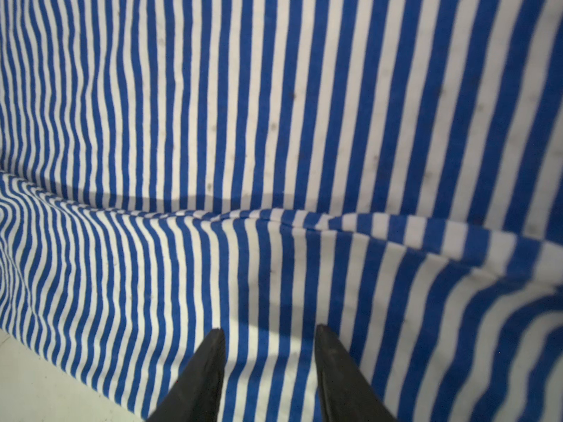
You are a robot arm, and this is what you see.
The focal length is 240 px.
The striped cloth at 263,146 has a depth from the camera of 9.7 cm.
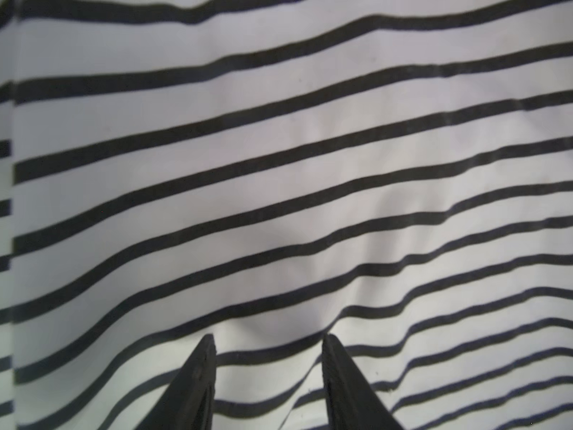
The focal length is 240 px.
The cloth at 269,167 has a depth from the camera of 9.6 cm.
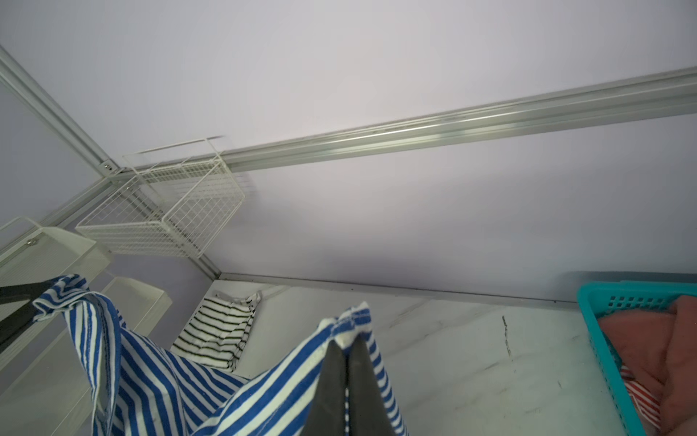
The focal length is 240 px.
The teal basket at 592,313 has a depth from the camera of 36.1 cm.
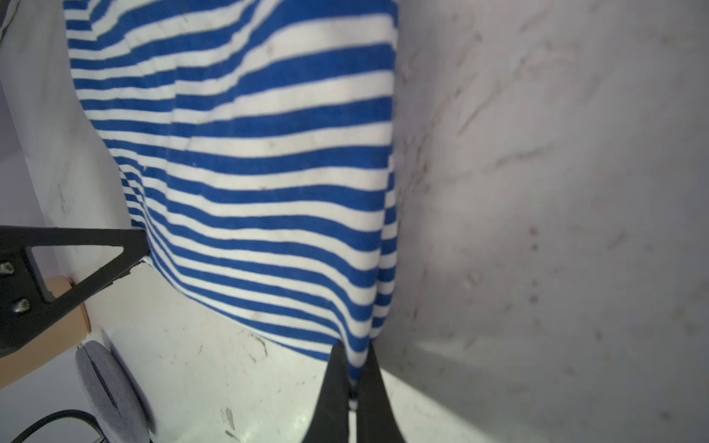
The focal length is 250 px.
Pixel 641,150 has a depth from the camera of 4.9 cm.
